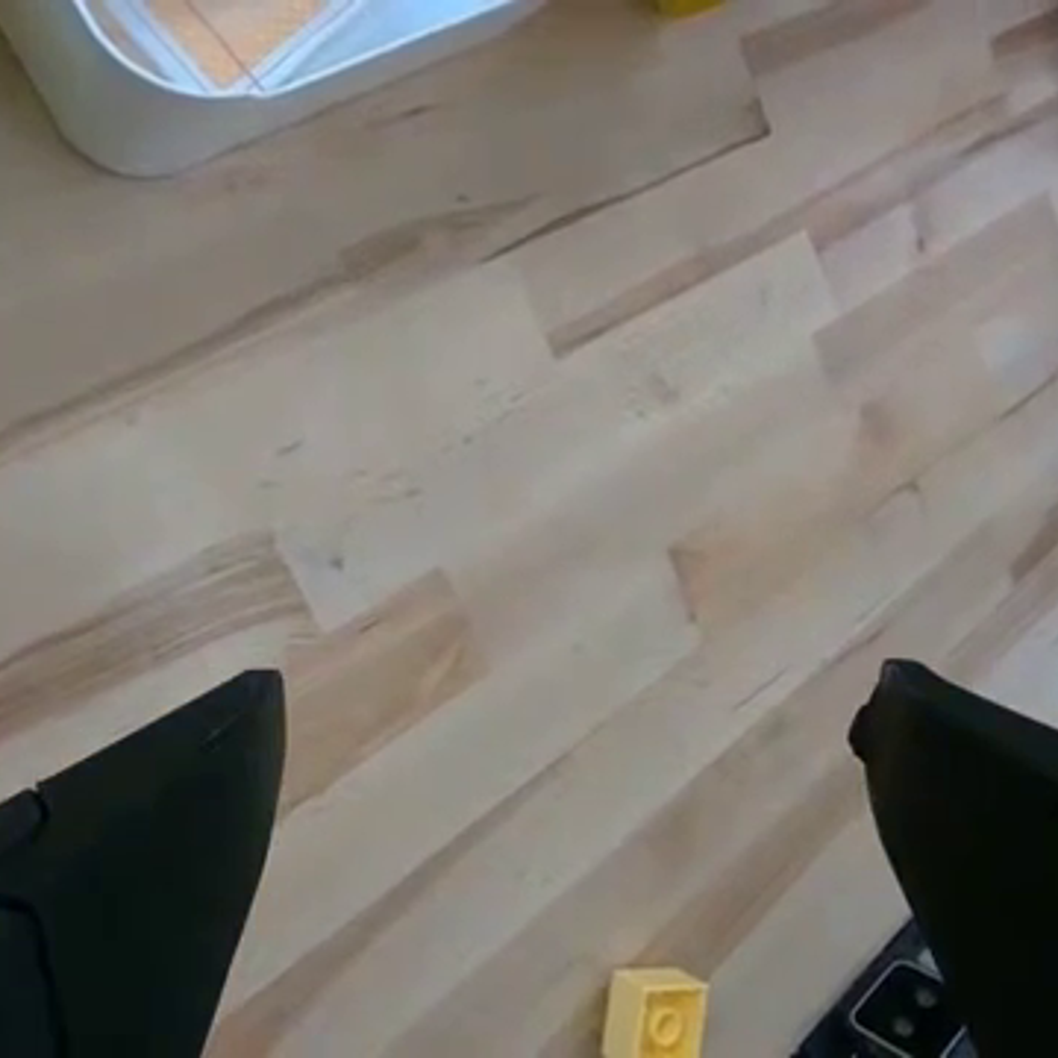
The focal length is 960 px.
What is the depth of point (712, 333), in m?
0.40
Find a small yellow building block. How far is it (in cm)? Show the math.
Position in the image: (659, 997)
Opposite edges: (609, 1012), (703, 1012)
Size in pixels = 703 − 609 = 94 px
Real size ≈ 3.5 cm
Distance from the camera = focal length × real size / size in pixels = 960 × 3.5 / 94 = 35.7 cm
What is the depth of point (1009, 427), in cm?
50.5
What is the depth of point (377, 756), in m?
0.32
